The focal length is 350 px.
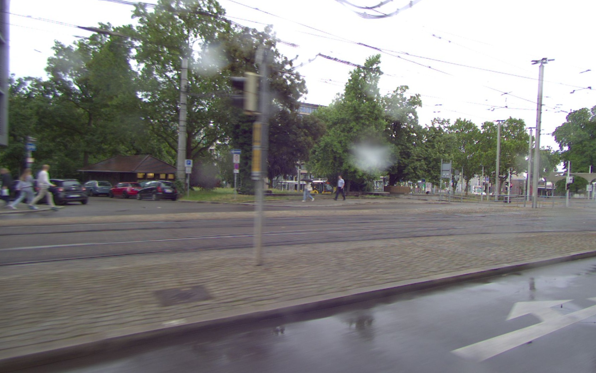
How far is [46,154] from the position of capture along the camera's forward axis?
50725 mm

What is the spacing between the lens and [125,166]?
35915 mm

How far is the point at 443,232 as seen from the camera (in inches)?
356

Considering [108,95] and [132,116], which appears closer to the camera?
[132,116]

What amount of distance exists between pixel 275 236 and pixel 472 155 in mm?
64806

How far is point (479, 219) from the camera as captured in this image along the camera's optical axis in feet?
43.5

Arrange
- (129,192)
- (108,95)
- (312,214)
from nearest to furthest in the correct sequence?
(312,214) → (129,192) → (108,95)

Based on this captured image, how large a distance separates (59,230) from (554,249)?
10411 millimetres

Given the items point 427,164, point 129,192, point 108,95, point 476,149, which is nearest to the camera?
point 129,192

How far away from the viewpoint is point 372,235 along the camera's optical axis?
8.30 meters

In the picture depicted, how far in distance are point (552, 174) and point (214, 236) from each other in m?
87.5

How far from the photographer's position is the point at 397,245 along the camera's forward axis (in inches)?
274

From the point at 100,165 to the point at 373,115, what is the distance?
30.2 metres

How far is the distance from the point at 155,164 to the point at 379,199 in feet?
79.7

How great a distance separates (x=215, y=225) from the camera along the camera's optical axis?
29.8ft

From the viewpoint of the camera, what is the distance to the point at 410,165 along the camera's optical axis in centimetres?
4204

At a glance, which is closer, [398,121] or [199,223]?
[199,223]

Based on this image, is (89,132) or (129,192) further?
(89,132)

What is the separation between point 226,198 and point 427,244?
718 inches

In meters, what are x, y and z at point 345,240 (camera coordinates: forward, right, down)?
(7.34, 1.02, 1.10)

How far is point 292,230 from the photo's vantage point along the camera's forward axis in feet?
29.0

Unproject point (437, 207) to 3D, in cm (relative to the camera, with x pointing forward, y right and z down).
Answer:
(2080, 846, 125)

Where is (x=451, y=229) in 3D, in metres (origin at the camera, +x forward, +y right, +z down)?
(9.94, 4.46, 1.20)
